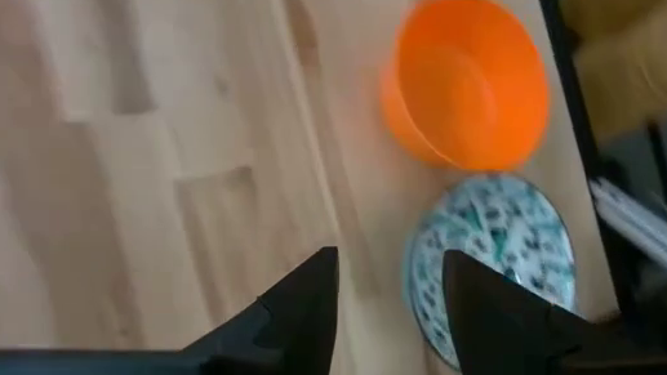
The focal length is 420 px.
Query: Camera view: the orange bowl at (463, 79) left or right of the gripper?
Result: right
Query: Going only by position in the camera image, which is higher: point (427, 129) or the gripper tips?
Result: point (427, 129)
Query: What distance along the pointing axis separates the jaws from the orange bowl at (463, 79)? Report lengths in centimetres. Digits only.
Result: 23.8
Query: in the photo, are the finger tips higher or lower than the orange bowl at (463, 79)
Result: lower
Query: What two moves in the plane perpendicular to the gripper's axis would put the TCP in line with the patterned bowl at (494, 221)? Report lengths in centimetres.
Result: 8.5 to the right, 6.3 down
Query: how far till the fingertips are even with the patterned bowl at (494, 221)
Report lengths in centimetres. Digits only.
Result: 18.3
